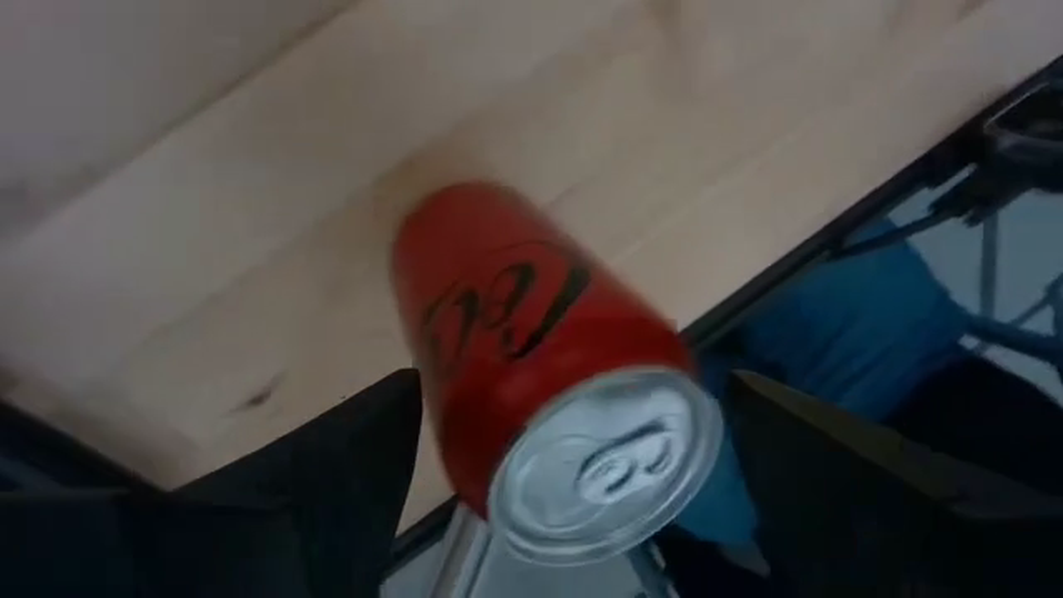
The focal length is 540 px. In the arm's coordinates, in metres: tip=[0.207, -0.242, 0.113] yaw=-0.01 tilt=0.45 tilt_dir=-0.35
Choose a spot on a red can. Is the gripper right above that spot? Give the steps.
Red can: pixel (532, 366)
Spot straight below the gripper: (557, 365)
Error right in the image ~ -0.004 m
Error up in the image ~ -0.001 m
Image right, in the arm's axes = (cos(yaw), sin(yaw)) = (cos(-0.01), sin(-0.01)) = (1.000, -0.010)
Image up, in the arm's axes = (-sin(yaw), cos(yaw)) = (0.010, 1.000)
Move = error right * image right + error up * image up = -0.004 * (1.000, -0.010) + (-0.001) * (0.010, 1.000) = (-0.004, -0.001) m
Target = tip + move = (0.207, -0.242) + (-0.004, -0.001) = (0.203, -0.243) m
Distance to move = sqrt((-0.004)**2 + (-0.001)**2) = 0.004 m
Lined up (within 0.02 m)? 0.004 < 0.02, so yes
